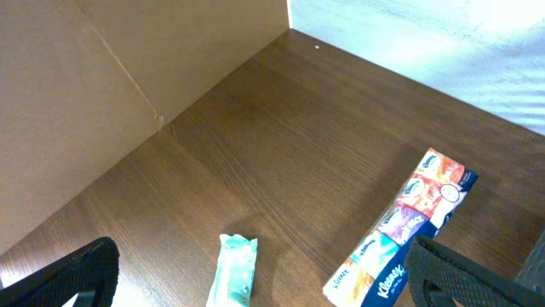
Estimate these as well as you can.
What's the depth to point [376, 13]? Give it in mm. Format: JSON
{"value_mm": 532}
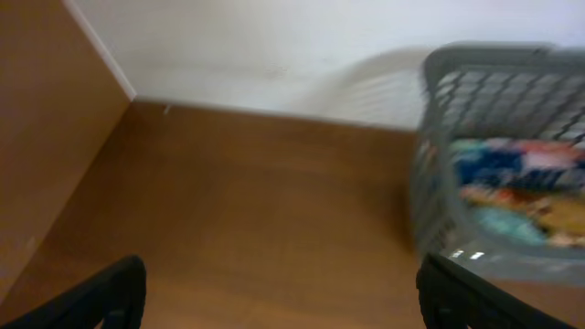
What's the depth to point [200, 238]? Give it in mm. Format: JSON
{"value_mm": 579}
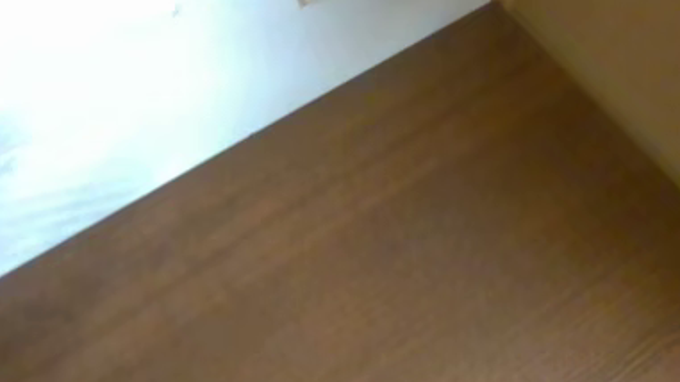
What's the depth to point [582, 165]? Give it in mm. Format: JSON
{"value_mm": 569}
